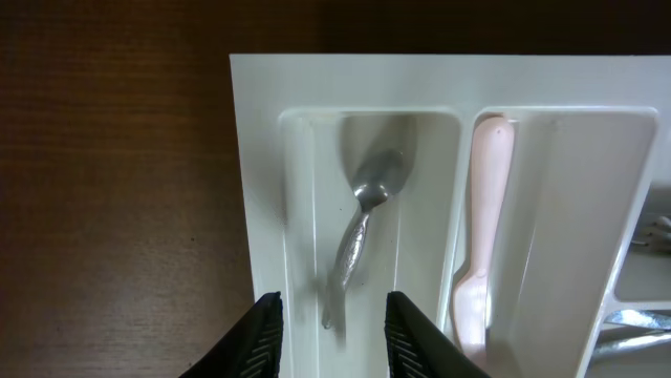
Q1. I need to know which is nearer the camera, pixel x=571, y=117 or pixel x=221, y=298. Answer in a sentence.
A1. Pixel x=571, y=117 and pixel x=221, y=298 differ in depth, and the closer of them is pixel x=571, y=117.

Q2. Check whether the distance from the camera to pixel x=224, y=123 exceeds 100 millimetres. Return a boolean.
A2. True

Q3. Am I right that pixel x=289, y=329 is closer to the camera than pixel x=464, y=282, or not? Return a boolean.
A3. True

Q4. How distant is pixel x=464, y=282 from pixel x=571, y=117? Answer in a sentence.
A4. The distance from pixel x=571, y=117 to pixel x=464, y=282 is 116 millimetres.

